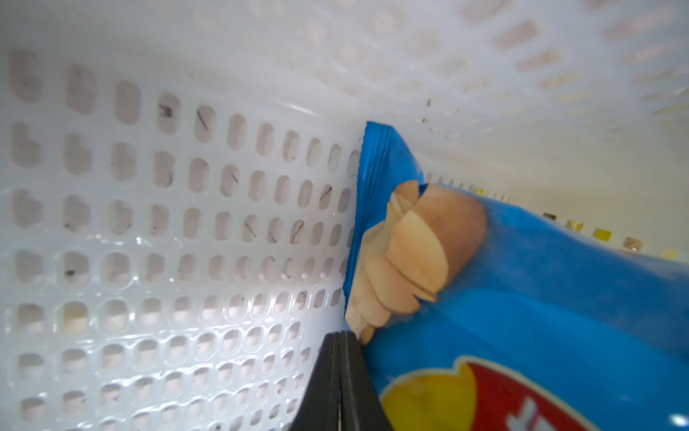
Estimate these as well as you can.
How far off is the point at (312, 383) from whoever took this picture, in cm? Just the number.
6.9

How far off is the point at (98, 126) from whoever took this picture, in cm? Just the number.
6.4

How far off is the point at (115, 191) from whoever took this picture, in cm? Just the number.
7.0

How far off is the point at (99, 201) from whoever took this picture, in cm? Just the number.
6.9

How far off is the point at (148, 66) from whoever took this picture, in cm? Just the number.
6.4

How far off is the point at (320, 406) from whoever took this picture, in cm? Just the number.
6.1

